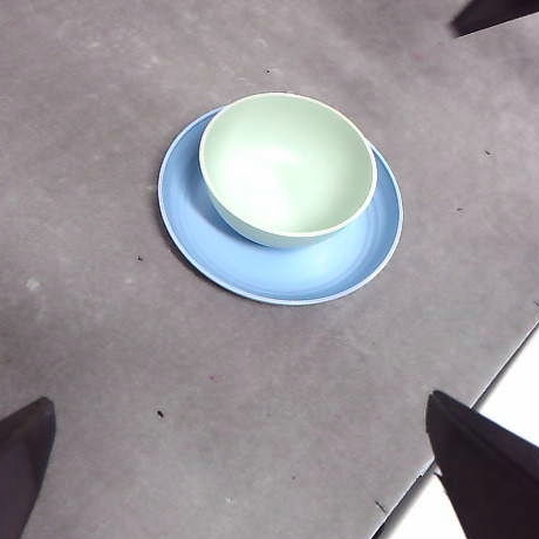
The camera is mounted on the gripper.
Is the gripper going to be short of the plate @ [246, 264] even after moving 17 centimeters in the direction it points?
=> Yes.
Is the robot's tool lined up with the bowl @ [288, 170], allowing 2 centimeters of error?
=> No.
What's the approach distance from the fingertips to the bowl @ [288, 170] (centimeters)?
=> 36.6 centimeters.
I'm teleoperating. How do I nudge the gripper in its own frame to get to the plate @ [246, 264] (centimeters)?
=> Right 0.2 centimeters / down 6.3 centimeters / forward 29.5 centimeters.
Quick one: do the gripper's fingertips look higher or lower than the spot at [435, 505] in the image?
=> Higher.
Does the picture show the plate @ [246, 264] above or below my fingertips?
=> Above.
